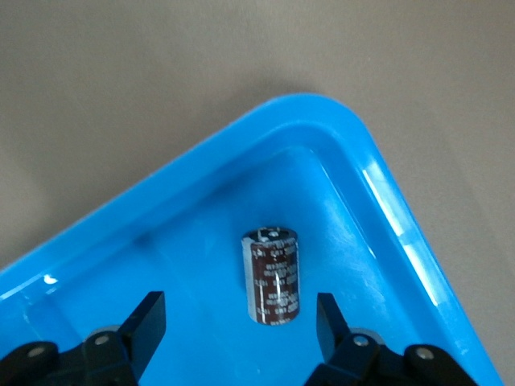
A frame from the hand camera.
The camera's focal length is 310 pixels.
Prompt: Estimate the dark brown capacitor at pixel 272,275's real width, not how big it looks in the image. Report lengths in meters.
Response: 0.028

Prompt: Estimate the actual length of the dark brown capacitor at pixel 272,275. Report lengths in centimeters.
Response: 5.3

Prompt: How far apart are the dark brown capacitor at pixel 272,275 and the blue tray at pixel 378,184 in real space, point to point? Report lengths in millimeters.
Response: 68

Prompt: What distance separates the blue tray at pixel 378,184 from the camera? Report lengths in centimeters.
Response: 14.4

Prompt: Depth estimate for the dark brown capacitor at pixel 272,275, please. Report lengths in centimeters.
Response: 15.8

